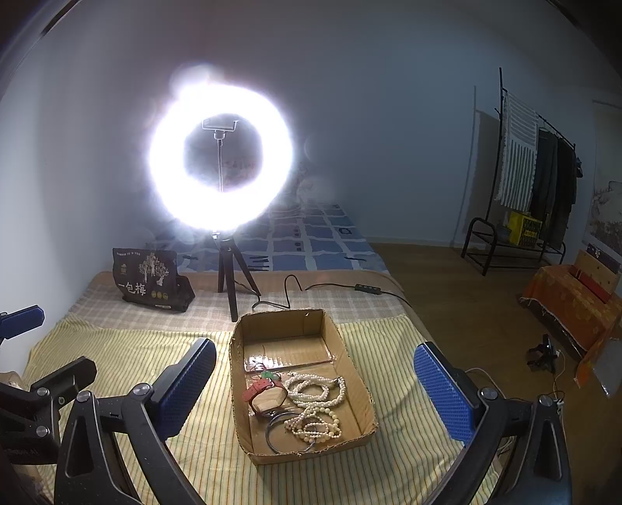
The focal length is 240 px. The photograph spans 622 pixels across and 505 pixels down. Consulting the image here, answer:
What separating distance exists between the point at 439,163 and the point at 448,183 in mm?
201

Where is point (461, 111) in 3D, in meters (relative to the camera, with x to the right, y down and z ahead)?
(1.246, -1.329, 1.387)

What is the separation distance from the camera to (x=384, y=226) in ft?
6.211

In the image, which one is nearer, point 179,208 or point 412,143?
point 179,208

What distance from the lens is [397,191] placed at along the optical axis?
5.748 feet

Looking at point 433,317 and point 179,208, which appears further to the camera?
point 433,317

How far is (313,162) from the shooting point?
1.599 m

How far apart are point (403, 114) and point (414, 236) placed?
104.2 cm

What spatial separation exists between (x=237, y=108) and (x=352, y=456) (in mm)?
586

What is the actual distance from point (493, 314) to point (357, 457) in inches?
51.04

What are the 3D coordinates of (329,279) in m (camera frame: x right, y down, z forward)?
(0.048, 0.028, 0.684)

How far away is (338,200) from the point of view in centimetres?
175.5

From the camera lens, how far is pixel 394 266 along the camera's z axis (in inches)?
61.87

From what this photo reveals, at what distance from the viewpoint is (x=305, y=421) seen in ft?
0.978

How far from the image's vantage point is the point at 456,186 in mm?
1722

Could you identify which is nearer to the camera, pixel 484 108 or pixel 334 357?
pixel 334 357

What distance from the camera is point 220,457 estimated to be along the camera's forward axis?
23.7 cm
